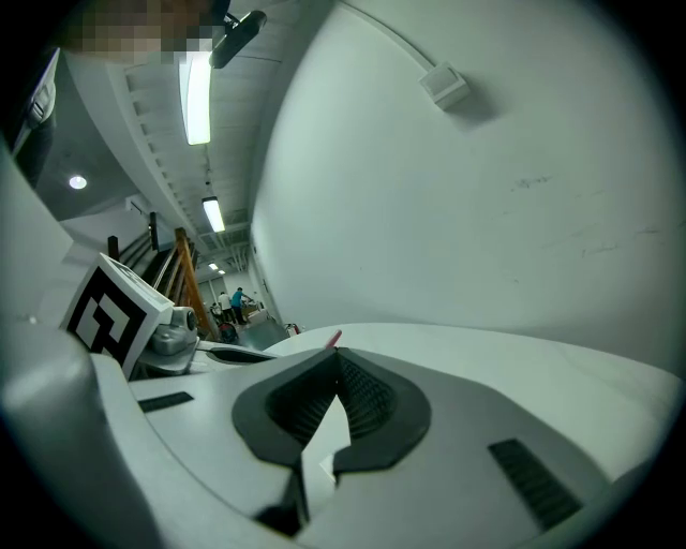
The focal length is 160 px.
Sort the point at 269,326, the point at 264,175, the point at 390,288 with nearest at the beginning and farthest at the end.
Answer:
the point at 390,288 → the point at 264,175 → the point at 269,326

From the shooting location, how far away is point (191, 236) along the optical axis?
8.271ft

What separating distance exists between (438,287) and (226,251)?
4842 millimetres

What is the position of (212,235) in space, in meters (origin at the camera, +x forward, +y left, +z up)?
(2.915, 2.766, 0.792)

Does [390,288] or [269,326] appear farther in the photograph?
[269,326]

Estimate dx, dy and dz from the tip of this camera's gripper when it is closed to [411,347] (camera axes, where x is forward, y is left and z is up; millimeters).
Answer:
(294, -195, -153)

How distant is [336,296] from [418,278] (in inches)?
21.11

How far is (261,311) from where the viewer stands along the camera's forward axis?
480.5cm

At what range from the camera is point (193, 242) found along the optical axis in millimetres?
2811

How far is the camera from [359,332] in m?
0.585

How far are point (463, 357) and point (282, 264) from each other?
1.671 m

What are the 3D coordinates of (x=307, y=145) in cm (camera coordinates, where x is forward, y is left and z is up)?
(70.0, 17.8, 65.0)

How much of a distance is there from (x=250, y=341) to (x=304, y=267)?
286.7 cm

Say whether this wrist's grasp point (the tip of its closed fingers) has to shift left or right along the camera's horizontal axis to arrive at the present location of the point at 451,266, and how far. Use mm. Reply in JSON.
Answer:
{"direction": "right", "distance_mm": 288}

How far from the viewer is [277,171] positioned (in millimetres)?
1107

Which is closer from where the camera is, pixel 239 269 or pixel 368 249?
pixel 368 249

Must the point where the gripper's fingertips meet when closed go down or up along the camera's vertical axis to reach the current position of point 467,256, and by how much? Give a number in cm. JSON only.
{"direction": "up", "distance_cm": 9.0}

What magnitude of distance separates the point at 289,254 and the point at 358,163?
1032mm

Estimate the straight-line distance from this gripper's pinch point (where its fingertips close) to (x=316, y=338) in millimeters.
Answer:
591

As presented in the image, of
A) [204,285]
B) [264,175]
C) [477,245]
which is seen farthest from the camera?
[204,285]

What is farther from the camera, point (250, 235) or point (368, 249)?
point (250, 235)

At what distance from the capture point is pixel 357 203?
0.570 meters

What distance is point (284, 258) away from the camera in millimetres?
1548

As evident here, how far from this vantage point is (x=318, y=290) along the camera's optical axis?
3.551 ft

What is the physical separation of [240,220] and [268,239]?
1730 millimetres

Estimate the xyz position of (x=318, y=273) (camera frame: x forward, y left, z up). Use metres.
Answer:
(1.008, 0.143, -0.011)

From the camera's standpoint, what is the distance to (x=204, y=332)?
1.717 meters
